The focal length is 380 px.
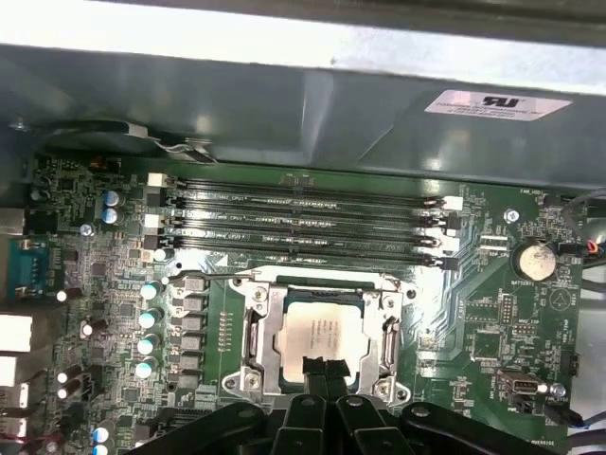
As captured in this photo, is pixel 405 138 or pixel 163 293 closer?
pixel 405 138

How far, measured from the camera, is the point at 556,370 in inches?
8.27

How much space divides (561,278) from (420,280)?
0.264 ft

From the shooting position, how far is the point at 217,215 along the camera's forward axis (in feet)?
0.66

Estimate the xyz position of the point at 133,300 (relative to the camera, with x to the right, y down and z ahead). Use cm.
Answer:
(-9.2, 3.8, 20.4)

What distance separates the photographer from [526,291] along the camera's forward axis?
0.684 ft

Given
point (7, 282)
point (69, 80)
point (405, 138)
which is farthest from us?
point (7, 282)

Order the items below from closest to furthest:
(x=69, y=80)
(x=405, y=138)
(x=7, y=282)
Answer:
(x=69, y=80) < (x=405, y=138) < (x=7, y=282)

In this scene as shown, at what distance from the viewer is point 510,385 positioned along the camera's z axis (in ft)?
0.66

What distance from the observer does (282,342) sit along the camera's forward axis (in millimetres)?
199

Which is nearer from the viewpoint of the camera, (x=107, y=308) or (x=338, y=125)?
(x=338, y=125)

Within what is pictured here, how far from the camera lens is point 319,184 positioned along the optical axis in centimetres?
20.4

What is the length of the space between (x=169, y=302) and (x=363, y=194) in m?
0.12

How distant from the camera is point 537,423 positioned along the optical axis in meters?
0.21

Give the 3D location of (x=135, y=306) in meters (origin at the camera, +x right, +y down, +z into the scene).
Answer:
(-0.091, 0.041, 0.204)

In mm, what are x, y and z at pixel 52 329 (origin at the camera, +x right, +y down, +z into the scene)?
(-129, 50, 191)

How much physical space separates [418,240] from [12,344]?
0.21 metres

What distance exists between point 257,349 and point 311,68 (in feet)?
0.56

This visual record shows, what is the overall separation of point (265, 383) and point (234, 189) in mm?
105

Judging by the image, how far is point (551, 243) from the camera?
0.20 metres

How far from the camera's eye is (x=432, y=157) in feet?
0.53

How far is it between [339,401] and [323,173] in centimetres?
12.1

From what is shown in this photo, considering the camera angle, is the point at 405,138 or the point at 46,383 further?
the point at 46,383
